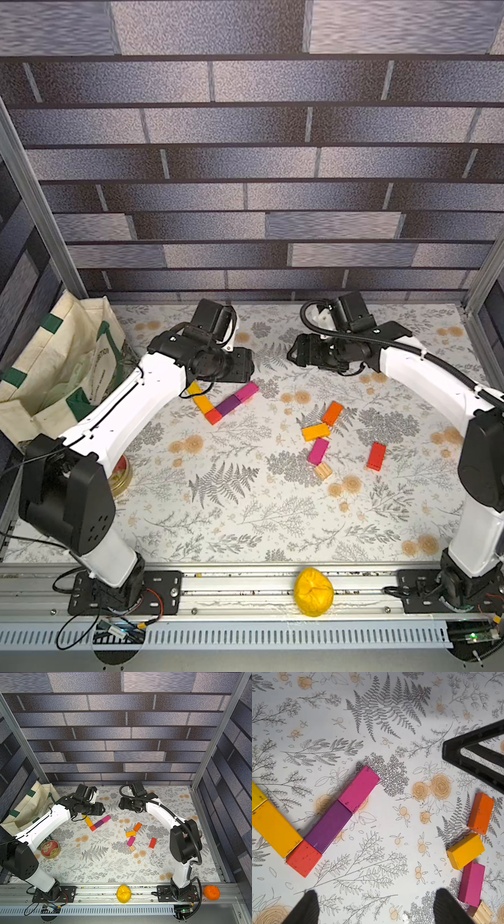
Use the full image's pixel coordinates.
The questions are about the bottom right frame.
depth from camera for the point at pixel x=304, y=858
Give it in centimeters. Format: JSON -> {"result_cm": 24.0}
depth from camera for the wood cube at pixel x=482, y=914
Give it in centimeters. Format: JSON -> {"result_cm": 31.6}
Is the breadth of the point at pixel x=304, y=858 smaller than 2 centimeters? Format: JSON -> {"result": false}
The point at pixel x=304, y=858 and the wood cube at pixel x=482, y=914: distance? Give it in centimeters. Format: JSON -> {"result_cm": 28.4}
